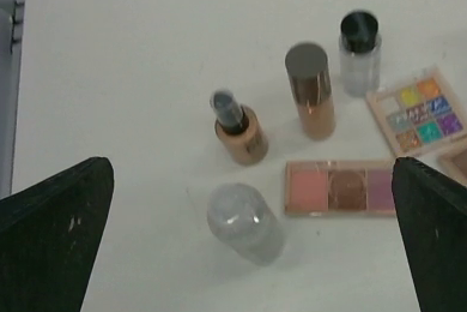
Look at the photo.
Because of the pink palette @ (338, 187), which side of the frame is the risky lane, right or left?

right

If I crop the image to keep only what lies right of the gripper, will the colourful palette @ (422, 111) still be in the crop?

yes

If the colourful palette @ (422, 111) had to be moved to sit on the centre marker, should it go left or right?

left

If horizontal pixel positions are counted from the image's right edge, is the pink palette @ (338, 187)'s value larger or smaller than the gripper's?

smaller

